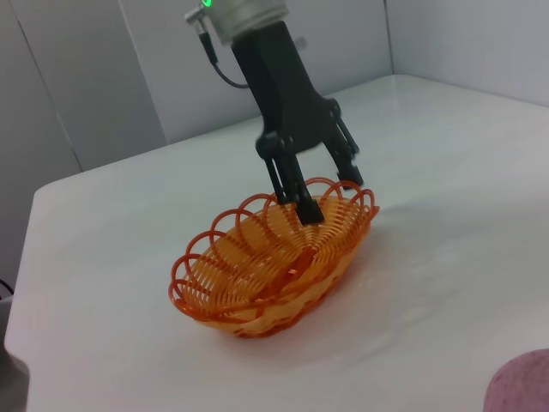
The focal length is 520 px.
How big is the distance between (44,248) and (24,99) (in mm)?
644

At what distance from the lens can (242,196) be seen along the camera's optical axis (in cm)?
55.4

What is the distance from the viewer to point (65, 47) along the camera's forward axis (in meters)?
1.045

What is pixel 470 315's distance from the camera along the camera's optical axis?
31.7 centimetres

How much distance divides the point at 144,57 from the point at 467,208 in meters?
0.532

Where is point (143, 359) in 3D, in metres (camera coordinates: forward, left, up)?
(0.348, 0.091, -0.101)

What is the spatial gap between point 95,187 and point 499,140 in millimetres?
493

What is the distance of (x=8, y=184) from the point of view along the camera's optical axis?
112.5cm

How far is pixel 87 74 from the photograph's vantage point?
1.073 metres

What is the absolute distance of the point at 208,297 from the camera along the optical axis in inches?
13.96

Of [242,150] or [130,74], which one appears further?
[130,74]

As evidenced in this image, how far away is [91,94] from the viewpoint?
109.1 cm

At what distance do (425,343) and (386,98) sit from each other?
51.8 centimetres

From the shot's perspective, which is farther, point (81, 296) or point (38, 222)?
point (38, 222)

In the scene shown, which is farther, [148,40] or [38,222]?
[148,40]

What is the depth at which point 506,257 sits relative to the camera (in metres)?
0.360

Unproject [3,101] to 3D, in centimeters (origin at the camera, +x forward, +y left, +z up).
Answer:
(106.0, 55.8, 21.4)

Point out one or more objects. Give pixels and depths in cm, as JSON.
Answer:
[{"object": "basket", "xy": [274, 257], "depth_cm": 38.9}]
